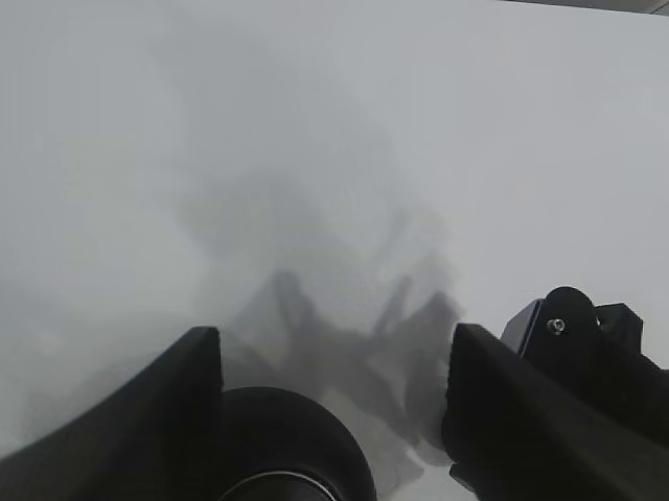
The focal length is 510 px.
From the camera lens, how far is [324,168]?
0.382 meters

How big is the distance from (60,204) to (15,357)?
92 mm

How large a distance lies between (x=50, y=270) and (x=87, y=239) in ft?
0.088

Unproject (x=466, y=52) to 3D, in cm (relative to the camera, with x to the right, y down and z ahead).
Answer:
(11.6, -15.1, 44.8)

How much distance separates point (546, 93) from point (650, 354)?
0.247 metres

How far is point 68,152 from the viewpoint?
324mm

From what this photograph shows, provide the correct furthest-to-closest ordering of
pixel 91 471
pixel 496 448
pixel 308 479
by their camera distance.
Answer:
1. pixel 308 479
2. pixel 496 448
3. pixel 91 471

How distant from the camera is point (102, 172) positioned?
12.97 inches

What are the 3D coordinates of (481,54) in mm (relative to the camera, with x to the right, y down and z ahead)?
(130, -151, 453)

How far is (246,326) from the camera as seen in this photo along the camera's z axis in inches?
13.45

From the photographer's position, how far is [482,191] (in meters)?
0.427

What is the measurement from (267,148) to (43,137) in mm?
140

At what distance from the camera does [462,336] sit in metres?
0.110

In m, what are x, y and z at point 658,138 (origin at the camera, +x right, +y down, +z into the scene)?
(0.318, -0.087, 0.508)

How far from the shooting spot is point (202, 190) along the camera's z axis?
34.9cm

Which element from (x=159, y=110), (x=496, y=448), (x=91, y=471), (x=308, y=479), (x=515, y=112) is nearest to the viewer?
(x=91, y=471)

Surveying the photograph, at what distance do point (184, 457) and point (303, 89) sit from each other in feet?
1.075

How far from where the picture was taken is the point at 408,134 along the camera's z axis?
0.412 metres

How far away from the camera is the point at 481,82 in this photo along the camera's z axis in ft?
1.466

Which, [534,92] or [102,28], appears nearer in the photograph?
[102,28]

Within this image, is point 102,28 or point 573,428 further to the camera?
point 102,28

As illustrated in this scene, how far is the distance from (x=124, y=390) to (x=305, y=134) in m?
0.311

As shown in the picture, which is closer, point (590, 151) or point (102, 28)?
point (102, 28)
